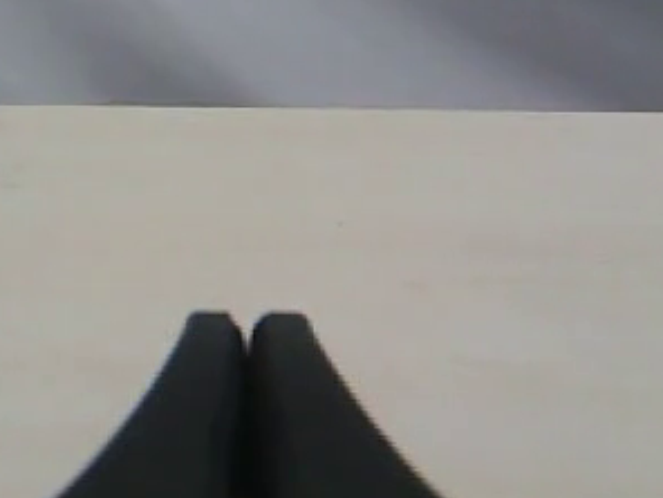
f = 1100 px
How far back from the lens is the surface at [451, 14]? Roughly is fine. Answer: Roughly 38 inches
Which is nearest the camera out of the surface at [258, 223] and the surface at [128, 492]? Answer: The surface at [128, 492]
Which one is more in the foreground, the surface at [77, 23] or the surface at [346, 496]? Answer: The surface at [346, 496]
